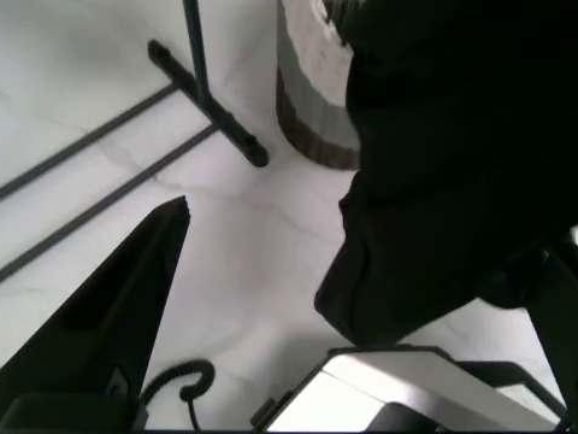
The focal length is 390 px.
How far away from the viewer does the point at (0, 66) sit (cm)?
approx. 88.2 centimetres

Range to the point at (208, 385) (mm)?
approx. 684 millimetres

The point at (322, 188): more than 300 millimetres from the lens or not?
yes

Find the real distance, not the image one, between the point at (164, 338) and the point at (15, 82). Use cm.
approx. 65.1 centimetres

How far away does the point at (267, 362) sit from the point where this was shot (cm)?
approx. 71.5 centimetres

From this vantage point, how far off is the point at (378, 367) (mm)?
approx. 483 millimetres

